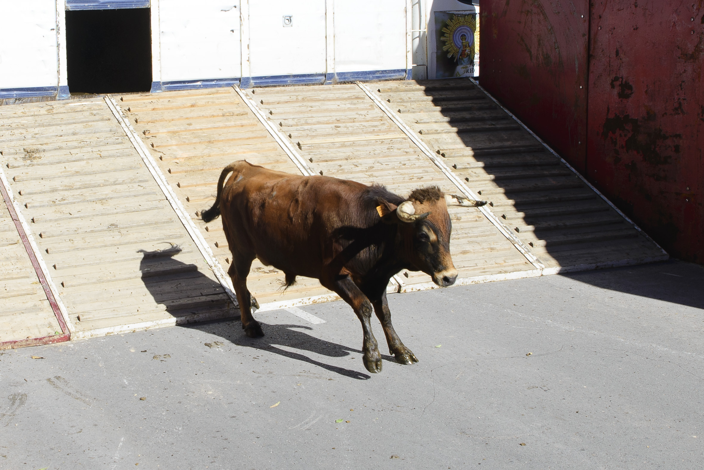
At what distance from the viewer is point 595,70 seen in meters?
11.3

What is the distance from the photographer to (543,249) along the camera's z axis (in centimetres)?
973

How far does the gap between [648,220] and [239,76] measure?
8.55 metres

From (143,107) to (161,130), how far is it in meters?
1.06

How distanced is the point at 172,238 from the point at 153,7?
6543 millimetres

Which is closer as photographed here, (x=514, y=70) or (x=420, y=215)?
(x=420, y=215)

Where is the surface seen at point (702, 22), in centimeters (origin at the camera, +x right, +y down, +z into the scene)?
(498, -301, 920)

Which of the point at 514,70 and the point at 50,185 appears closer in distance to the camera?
the point at 50,185

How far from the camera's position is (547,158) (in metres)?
12.1

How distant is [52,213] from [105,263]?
1490mm

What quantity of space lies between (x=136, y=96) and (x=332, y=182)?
766cm

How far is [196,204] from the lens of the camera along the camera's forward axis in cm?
952

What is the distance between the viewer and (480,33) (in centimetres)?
1473

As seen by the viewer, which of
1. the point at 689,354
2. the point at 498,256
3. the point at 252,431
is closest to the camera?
the point at 252,431

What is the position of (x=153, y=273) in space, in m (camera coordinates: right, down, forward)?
(-2.44, 0.47, 7.97)

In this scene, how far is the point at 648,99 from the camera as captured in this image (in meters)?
10.2

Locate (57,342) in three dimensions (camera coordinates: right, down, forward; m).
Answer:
(-3.06, 1.12, 6.72)

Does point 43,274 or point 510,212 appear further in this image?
point 510,212

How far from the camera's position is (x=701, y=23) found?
9219 millimetres

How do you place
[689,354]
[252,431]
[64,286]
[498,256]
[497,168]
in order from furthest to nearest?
[497,168]
[498,256]
[64,286]
[689,354]
[252,431]

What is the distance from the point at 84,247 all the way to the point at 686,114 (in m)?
8.69

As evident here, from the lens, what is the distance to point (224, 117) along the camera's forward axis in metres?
12.1

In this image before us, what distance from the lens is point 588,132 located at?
11547 millimetres
